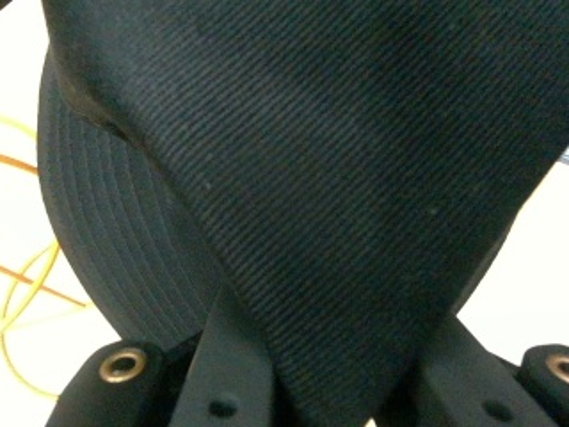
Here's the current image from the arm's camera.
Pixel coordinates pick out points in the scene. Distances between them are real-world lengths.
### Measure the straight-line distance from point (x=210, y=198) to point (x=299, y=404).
37 mm

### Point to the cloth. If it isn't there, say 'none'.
(x=352, y=178)

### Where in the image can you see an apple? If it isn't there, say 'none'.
none

